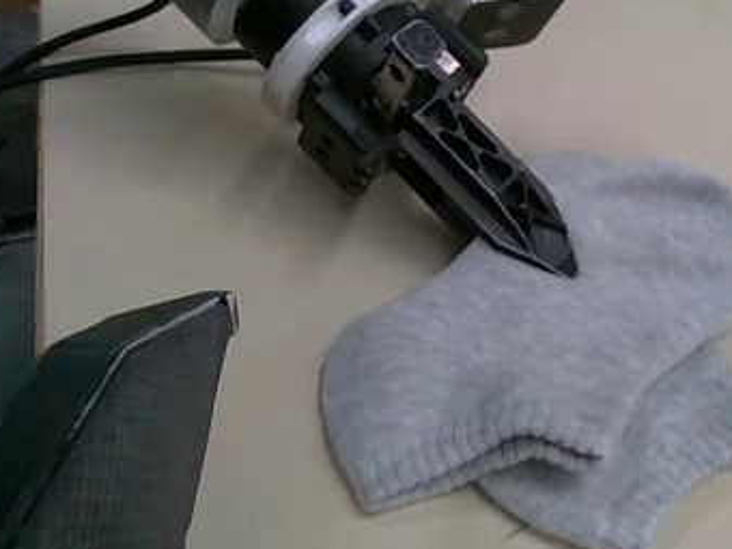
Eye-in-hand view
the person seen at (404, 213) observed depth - person not found
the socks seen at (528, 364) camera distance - 23.4 cm
